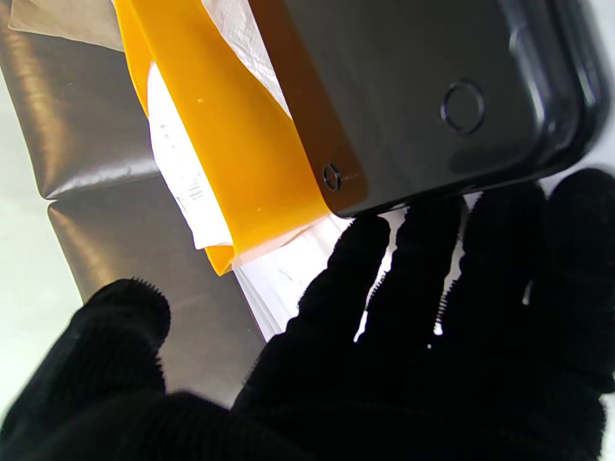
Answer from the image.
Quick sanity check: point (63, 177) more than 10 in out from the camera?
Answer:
Yes.
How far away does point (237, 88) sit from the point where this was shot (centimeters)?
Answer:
Point (237, 88) sits about 18.1 cm away.
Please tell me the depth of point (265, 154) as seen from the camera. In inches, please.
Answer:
Around 7.0 in.
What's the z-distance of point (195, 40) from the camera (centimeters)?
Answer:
It's 18.0 cm away.
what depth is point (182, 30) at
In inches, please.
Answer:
It's 7.0 in away.
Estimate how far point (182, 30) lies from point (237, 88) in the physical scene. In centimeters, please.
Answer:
The distance is about 3.7 cm.
